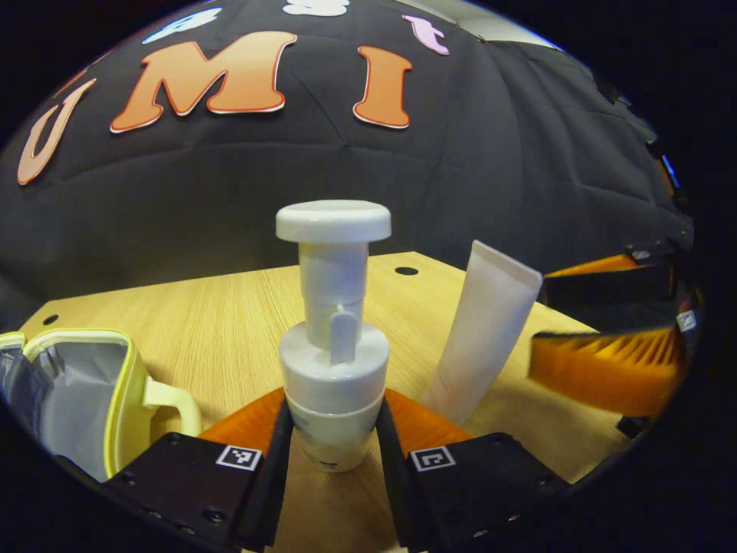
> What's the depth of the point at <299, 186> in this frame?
around 47.9 cm
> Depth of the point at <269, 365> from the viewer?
around 24.3 cm
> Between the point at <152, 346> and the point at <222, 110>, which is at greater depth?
the point at <222, 110>
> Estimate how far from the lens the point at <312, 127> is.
around 41.9 cm
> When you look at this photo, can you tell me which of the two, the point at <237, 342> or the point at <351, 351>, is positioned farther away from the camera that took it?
the point at <237, 342>
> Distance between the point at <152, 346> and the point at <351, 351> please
around 33.6 cm
